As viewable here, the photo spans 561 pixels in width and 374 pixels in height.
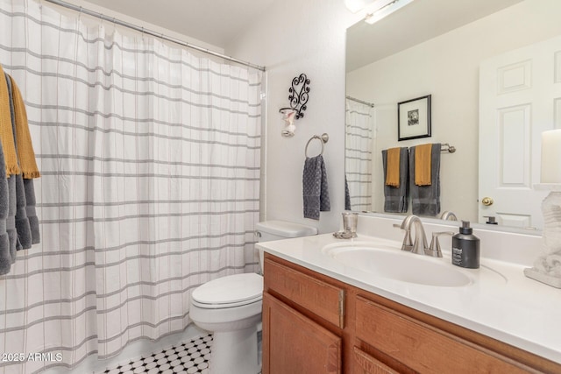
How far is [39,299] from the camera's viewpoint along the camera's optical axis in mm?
1289

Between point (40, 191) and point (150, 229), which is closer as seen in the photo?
point (40, 191)

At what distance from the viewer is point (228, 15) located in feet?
6.84

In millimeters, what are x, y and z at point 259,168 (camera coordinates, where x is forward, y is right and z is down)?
(2031, -169, -145)

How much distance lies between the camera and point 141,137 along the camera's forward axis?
1.58 metres

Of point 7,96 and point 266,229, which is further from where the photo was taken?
point 266,229

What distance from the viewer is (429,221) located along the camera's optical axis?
3.59 ft

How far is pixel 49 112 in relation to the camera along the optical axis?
132 centimetres

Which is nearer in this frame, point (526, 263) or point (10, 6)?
point (526, 263)

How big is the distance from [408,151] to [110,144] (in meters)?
1.57

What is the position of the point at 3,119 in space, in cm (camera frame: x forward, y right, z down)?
(102, -110, -27)

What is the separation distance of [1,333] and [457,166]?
2.16 m

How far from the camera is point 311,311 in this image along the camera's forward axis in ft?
2.91

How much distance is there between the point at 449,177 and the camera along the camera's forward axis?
3.46 ft

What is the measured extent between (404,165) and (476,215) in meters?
0.35

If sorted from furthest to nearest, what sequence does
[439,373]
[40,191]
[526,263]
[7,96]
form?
1. [40,191]
2. [7,96]
3. [526,263]
4. [439,373]

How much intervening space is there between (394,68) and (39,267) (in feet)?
6.57

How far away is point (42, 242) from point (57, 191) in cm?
26

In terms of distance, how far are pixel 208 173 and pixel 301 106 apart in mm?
791

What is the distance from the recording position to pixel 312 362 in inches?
33.9

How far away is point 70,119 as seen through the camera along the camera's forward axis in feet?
4.44

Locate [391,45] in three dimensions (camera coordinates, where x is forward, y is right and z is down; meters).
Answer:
(1.24, 0.53, -0.68)

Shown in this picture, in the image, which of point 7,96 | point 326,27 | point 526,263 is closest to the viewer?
point 526,263
